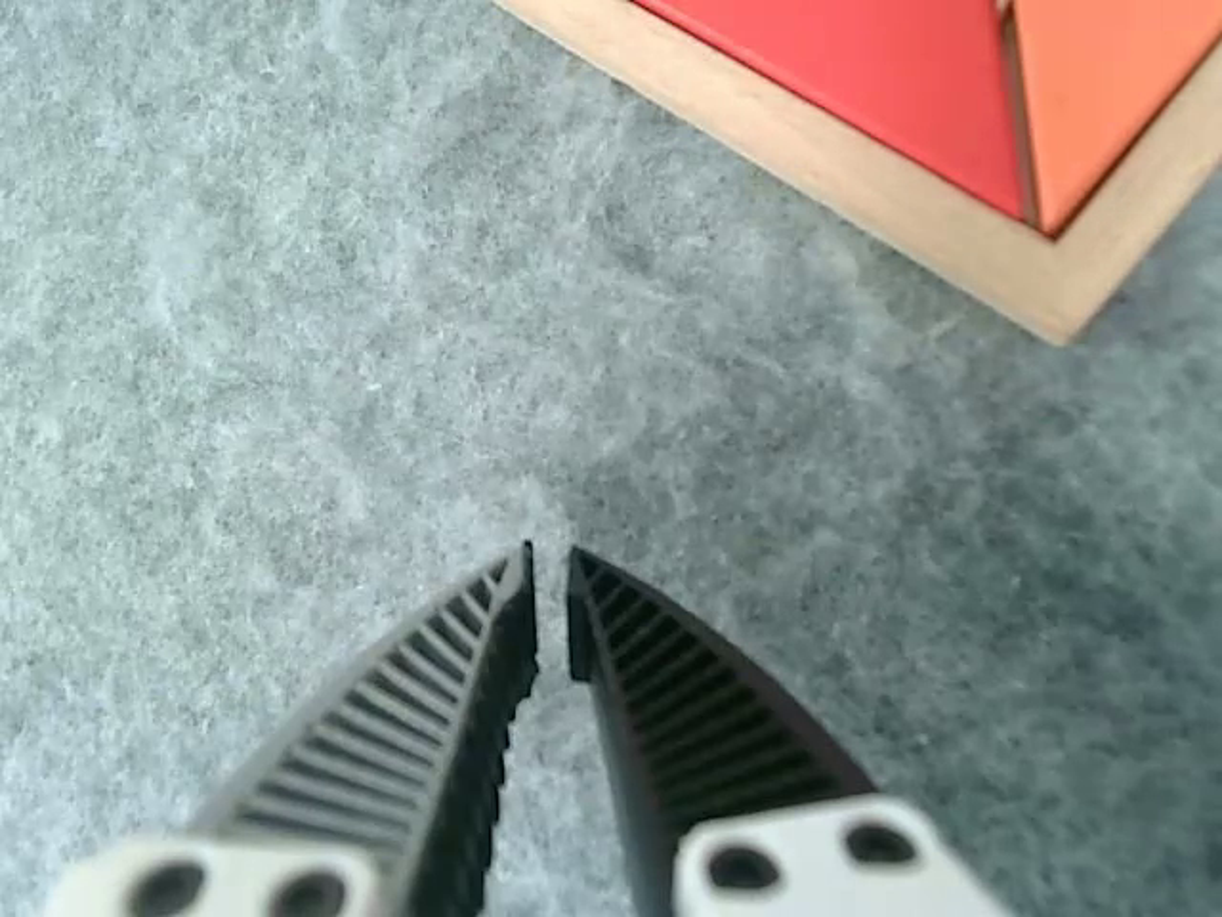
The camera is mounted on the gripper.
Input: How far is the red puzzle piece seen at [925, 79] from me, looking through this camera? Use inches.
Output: ~4.3 inches
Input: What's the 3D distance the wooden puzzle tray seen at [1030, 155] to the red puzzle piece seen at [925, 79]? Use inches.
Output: ~0.6 inches
